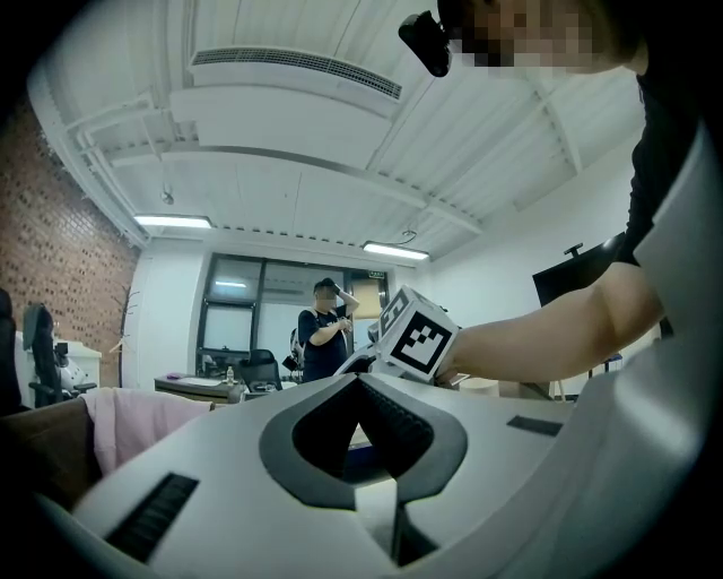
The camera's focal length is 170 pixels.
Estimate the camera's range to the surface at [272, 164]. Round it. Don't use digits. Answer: one hundred thirty-five centimetres
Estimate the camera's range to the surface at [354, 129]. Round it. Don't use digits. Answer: one hundred two centimetres
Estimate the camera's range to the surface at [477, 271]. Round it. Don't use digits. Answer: two hundred eighty-seven centimetres
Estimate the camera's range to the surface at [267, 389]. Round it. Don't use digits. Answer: one hundred forty-five centimetres
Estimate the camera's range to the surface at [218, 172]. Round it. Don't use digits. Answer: one hundred forty centimetres
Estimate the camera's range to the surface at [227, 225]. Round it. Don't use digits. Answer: two hundred thirty-one centimetres
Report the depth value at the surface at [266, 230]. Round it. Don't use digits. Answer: two hundred sixty-two centimetres
